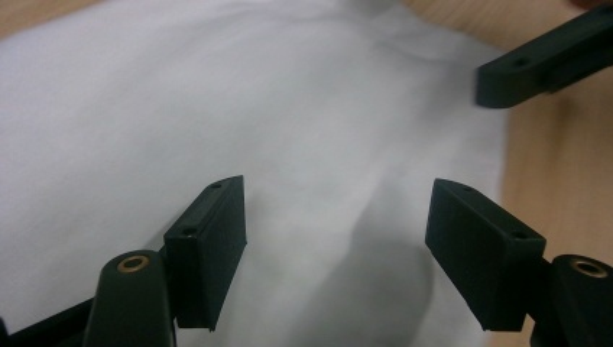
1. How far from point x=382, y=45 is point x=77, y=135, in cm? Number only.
15.3
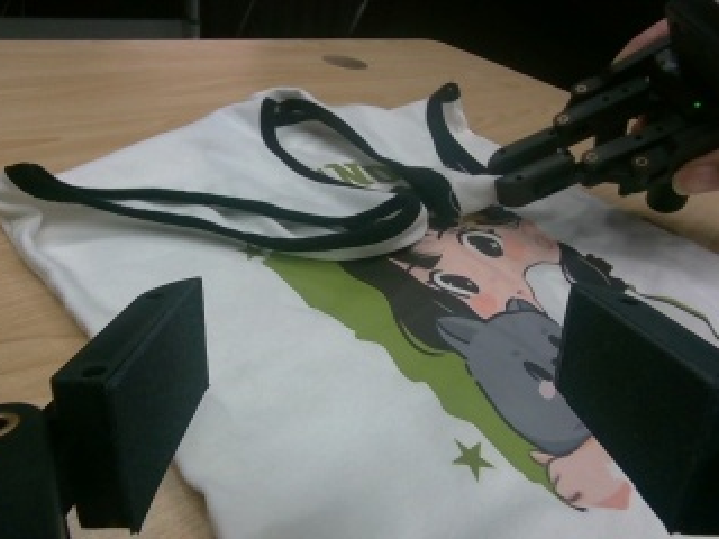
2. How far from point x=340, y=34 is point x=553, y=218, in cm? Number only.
124.1
